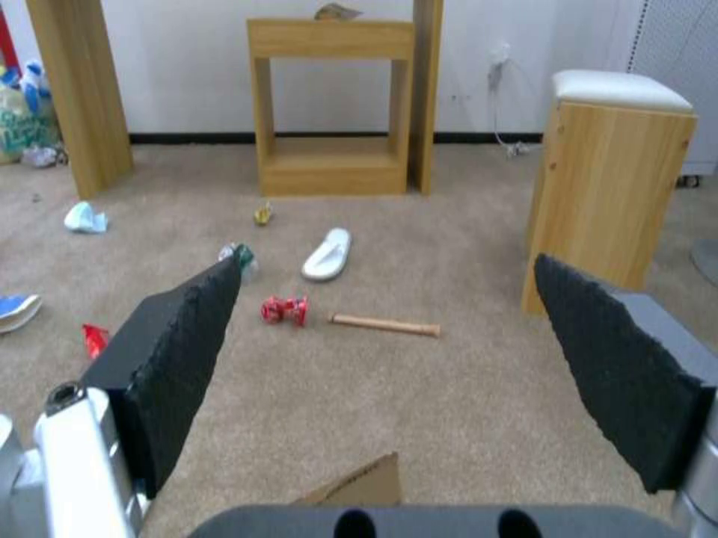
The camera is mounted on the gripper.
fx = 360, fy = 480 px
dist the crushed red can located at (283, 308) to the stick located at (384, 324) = 24 cm
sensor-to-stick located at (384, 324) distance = 85 cm
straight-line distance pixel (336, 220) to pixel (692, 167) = 156 cm
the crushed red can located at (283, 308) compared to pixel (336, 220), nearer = The crushed red can located at (283, 308)
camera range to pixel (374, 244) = 115 cm
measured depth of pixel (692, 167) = 154 cm
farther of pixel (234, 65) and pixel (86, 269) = Pixel (234, 65)
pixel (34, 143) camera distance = 168 cm
